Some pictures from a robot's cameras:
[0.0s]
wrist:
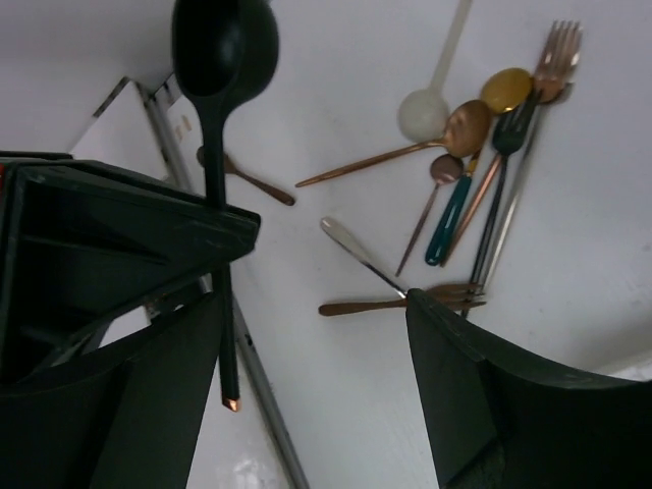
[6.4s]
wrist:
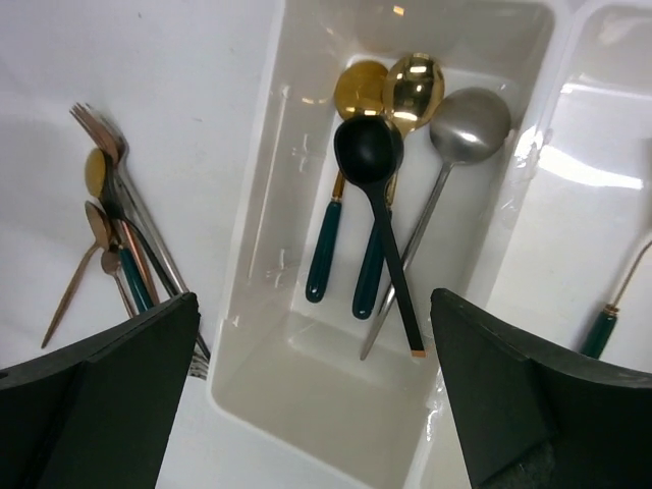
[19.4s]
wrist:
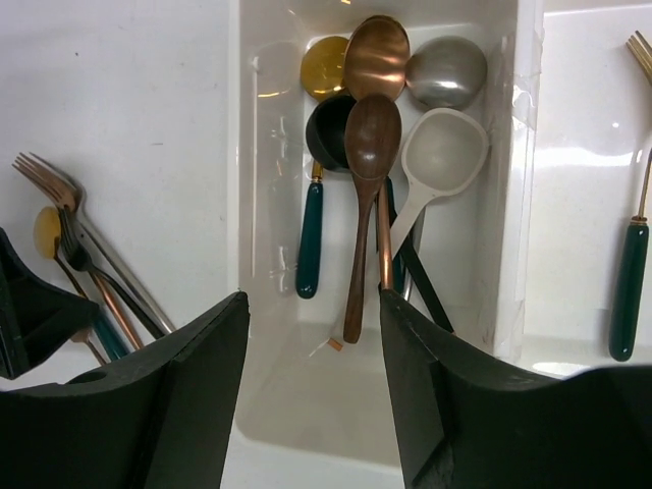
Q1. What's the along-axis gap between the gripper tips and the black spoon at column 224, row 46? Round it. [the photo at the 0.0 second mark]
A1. 0.08 metres ahead.

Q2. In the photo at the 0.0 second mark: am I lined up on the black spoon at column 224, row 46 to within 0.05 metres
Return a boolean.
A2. False

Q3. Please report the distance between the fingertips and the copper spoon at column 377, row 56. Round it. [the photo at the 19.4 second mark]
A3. The fingertips are 0.17 metres from the copper spoon at column 377, row 56.

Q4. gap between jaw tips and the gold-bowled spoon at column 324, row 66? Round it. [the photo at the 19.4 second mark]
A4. My estimate: 0.19 metres.

